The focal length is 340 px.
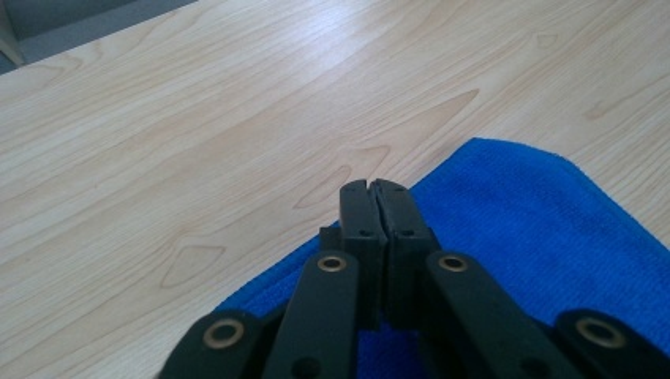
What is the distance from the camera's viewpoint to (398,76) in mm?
215

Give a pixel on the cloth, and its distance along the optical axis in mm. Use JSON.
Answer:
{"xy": [522, 229], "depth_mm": 159}

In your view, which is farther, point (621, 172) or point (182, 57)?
point (182, 57)

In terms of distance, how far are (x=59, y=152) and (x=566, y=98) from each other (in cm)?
29.4

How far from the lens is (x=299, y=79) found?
0.700 ft

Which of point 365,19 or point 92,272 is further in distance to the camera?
point 365,19

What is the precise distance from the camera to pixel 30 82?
0.21m

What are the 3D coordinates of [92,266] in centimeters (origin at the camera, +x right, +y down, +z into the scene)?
(-11.1, 3.5, 15.5)

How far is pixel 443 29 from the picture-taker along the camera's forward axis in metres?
0.24

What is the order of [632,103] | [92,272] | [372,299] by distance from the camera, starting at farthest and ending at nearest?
[632,103]
[92,272]
[372,299]

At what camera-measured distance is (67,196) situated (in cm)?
17.3

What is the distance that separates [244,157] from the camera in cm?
18.5

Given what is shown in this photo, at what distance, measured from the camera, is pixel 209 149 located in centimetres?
18.7

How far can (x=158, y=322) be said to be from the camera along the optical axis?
0.14 m

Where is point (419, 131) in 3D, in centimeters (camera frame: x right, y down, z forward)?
(4.7, -3.3, 19.3)

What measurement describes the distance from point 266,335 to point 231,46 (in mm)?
215

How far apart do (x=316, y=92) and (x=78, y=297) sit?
6.22 inches

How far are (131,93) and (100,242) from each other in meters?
0.10
